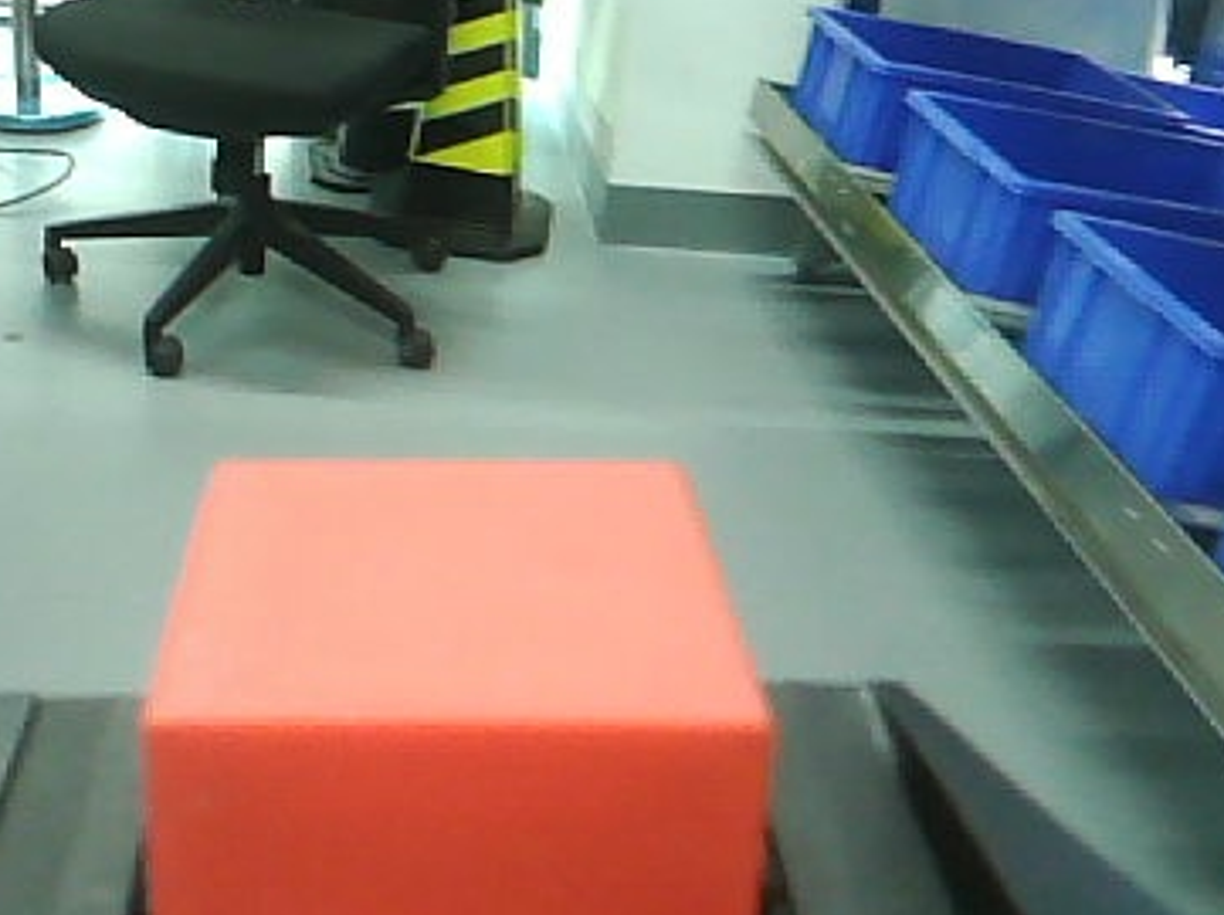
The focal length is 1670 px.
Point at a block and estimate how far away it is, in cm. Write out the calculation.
Position in the image: (456, 713)
Endpoints: (147, 826), (764, 826)
Span in pixels = 764 − 147 = 617 px
True span ≈ 3.3 cm
Depth = focal length × true span ÷ span in pixels = 1670 × 3.3 ÷ 617 = 8.9 cm
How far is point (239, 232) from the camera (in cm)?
256.7
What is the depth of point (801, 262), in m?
2.95
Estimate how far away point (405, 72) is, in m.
2.41
